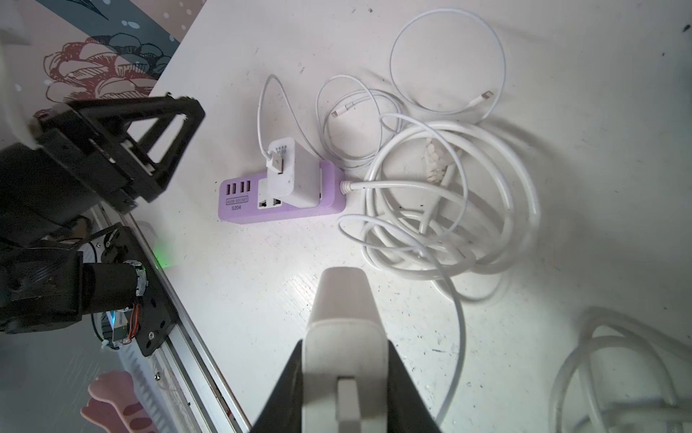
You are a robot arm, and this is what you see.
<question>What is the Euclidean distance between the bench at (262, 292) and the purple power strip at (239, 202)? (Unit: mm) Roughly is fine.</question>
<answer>106</answer>
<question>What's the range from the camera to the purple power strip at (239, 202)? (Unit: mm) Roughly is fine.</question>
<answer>292</answer>
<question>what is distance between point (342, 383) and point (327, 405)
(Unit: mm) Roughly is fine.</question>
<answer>10</answer>
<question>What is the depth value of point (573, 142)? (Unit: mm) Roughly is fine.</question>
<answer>208</answer>
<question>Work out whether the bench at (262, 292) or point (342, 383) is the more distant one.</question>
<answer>bench at (262, 292)</answer>
